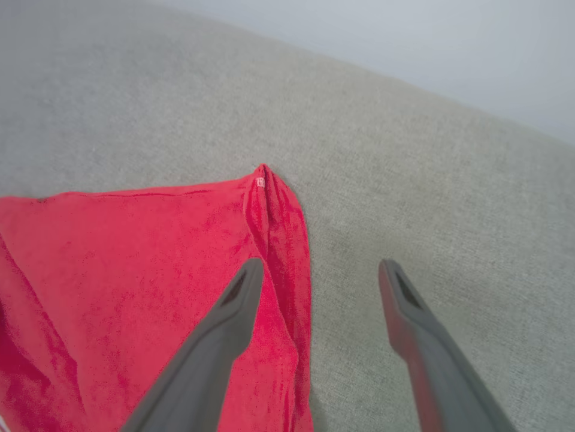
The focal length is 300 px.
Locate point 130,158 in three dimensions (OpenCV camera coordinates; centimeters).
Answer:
(-13.8, -5.1, 27.6)

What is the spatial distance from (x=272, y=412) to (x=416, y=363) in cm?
15.6

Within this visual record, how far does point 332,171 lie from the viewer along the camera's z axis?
251 mm

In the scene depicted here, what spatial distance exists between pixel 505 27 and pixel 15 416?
58.3 centimetres

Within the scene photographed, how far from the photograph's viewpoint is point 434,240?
220 mm

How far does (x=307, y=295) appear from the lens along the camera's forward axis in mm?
213

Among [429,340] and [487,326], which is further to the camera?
[487,326]

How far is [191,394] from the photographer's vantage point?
0.063 m

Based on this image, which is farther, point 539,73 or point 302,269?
point 539,73

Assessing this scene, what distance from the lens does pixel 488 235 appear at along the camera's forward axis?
218mm

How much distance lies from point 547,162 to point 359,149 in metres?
0.169

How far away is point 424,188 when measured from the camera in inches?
9.40

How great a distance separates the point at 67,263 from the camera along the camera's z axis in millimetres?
247

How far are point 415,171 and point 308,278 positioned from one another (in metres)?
0.129

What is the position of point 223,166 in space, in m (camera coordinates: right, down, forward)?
(-0.055, -0.042, 0.262)

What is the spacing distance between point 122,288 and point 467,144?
0.309m

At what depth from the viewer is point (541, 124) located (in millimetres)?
390

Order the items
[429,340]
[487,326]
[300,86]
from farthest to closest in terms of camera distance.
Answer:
[300,86]
[487,326]
[429,340]

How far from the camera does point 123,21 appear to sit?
0.369 metres

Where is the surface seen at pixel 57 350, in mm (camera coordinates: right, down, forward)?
(-167, 98, 228)

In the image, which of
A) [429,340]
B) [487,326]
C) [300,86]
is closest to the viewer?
[429,340]

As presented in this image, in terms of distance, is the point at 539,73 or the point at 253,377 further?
the point at 539,73

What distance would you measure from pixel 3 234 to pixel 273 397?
0.856 ft
